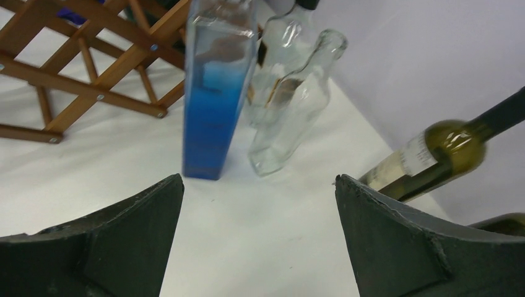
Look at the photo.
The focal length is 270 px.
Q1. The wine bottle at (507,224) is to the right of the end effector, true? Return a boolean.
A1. True

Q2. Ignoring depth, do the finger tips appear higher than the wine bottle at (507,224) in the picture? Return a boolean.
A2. True

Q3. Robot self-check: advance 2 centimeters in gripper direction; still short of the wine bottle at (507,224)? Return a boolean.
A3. True

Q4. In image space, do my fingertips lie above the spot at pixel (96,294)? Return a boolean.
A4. True

